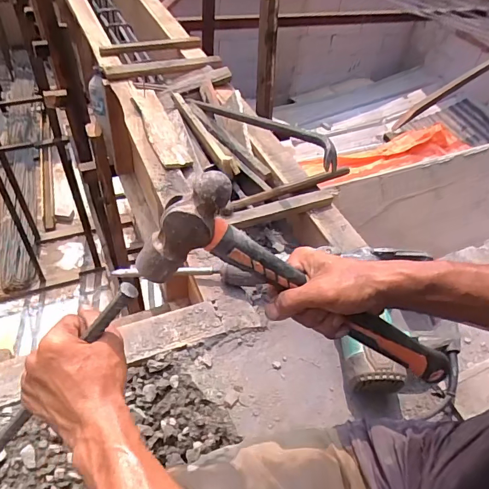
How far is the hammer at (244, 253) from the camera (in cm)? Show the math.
Opposite edges: (141, 249), (448, 360)
Real size across the view ≈ 32.8 cm
Size in pixels = sqrt((448 - 141)^2 + (360 - 249)^2) = 326 px
Focal length ≈ 410 px
Depth = focal length * real size / size in pixels = 410 * 32.8 / 326 = 41.3 cm
